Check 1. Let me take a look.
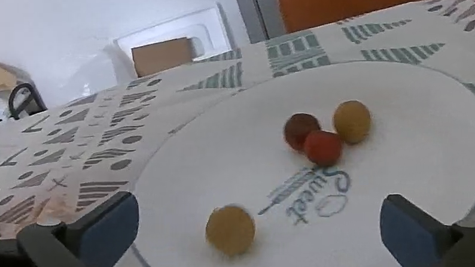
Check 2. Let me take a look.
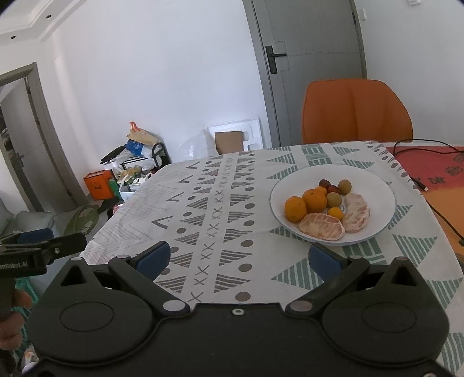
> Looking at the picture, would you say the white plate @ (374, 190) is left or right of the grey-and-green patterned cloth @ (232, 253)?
right
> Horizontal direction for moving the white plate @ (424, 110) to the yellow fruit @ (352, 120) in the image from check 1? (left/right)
left
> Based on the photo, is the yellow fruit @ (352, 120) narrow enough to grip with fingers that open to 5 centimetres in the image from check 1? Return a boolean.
true
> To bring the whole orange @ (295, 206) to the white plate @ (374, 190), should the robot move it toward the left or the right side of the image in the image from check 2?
right
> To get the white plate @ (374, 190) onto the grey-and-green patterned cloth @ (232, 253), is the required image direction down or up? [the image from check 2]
down
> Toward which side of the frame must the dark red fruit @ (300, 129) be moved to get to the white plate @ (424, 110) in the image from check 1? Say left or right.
right
